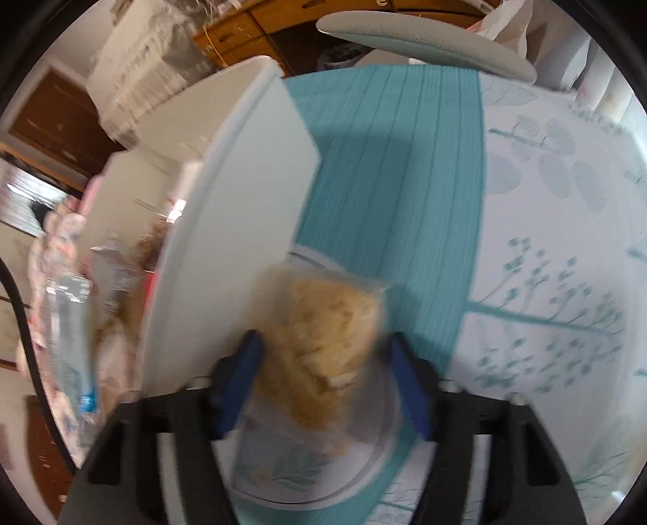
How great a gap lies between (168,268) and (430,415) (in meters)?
0.103

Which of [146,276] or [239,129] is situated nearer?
[239,129]

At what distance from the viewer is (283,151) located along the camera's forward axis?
12.6 centimetres

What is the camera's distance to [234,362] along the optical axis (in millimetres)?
90

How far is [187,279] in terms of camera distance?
88 mm

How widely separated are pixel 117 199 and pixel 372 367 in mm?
284

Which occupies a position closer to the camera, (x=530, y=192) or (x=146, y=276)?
(x=530, y=192)

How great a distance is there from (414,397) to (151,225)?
0.967ft

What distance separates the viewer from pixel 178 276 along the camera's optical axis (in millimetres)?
84

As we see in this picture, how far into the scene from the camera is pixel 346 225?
0.479ft

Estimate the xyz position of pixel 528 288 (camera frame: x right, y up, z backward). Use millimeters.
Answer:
(109, -8, -98)

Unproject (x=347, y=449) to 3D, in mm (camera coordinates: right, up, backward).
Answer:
(14, -97, -113)

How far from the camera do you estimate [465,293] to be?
0.112 metres

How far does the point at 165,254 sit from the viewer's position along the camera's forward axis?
0.077 m

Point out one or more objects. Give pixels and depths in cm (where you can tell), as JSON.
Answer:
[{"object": "plastic bottle", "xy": [68, 323]}, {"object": "grey chair", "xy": [425, 36]}, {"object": "white plate", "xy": [307, 480], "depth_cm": 11.4}, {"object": "white box wall", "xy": [227, 201], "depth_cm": 9.9}, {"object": "teal striped cloth strip", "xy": [404, 181], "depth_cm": 13.9}]

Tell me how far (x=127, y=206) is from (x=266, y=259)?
0.205 meters

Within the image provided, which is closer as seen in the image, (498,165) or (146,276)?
(498,165)

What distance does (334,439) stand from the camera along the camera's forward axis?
0.111 m
